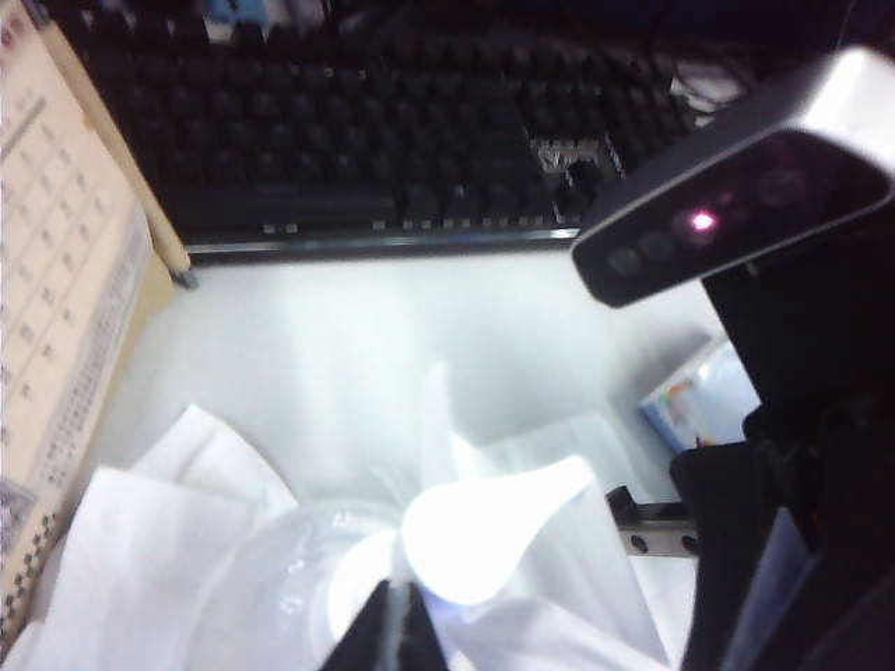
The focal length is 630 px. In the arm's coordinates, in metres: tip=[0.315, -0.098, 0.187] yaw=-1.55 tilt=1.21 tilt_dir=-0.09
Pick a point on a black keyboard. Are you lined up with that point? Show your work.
Black keyboard: pixel (277, 146)
Spot straight below the gripper: below the image
Gap right in the image ≈ -0.057 m
Gap up in the image ≈ 0.241 m
Image right, in the arm's axes = (cos(yaw), sin(yaw)) = (cos(-1.55), sin(-1.55)) = (0.021, -1.000)
Image up, in the arm's axes = (-sin(yaw), cos(yaw)) = (1.000, 0.021)
Move = gap right × image right + gap up × image up = -0.057 × (0.021, -1.000) + 0.241 × (1.000, 0.021) = (0.240, 0.062) m
New position = tip + move = (0.315, -0.098) + (0.240, 0.062) = (0.555, -0.036) m
Length of the move = √(0.240² + 0.062²) = 0.248 m
Lined up (within 0.02 m)? 0.248 ≥ 0.02, so no
